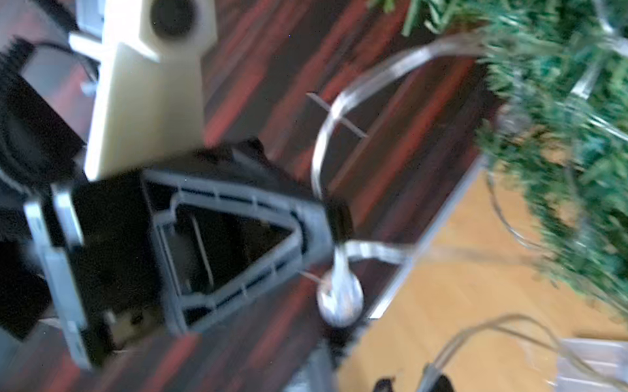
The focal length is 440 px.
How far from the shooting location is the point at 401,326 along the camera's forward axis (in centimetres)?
62.7

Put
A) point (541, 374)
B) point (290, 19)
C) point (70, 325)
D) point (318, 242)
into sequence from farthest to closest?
1. point (290, 19)
2. point (541, 374)
3. point (70, 325)
4. point (318, 242)

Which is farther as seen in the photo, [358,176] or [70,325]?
[358,176]

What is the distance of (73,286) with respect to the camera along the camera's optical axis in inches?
7.02

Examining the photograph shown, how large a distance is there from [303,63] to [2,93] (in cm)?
47.9

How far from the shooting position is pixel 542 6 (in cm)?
16.4

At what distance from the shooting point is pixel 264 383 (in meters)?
0.819

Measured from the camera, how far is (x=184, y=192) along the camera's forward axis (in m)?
0.179

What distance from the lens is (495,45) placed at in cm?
20.0

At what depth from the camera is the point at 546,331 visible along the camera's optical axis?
1.380 ft

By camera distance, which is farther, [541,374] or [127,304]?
[541,374]

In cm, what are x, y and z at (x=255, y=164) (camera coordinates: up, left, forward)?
(1.3, 2.2, 18.6)

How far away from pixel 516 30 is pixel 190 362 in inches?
29.08

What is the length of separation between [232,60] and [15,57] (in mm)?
446

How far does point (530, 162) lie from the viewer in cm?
20.3

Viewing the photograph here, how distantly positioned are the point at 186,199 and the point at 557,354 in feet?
1.262

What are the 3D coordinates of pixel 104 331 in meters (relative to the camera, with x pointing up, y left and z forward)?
(-0.046, 0.076, 0.191)

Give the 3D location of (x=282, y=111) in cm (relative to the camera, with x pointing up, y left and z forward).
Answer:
(12.3, 4.2, 68.1)

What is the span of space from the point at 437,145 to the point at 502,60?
1.773ft

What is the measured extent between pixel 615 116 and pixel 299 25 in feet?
1.818

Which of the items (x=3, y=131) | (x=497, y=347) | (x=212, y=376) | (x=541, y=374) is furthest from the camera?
(x=212, y=376)

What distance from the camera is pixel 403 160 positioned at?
0.733 meters
